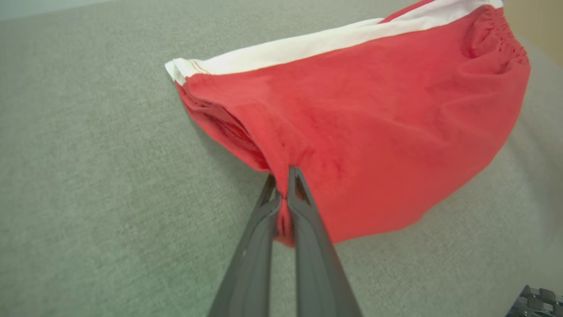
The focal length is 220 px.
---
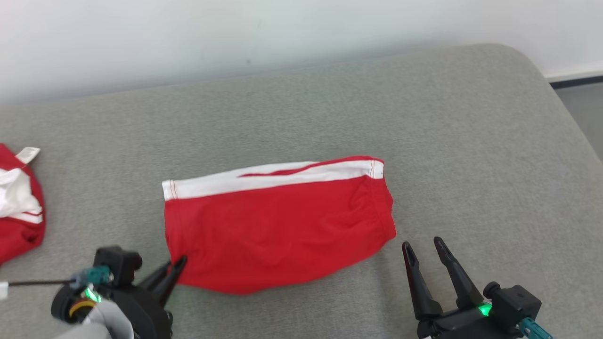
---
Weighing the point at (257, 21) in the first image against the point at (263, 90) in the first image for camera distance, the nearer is the point at (263, 90) in the first image.
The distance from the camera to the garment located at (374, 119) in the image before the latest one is 16.0 centimetres.
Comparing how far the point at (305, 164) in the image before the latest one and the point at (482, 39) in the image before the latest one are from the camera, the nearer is the point at (305, 164) in the image before the latest one.
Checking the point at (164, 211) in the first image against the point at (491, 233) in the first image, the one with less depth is the point at (164, 211) in the first image.
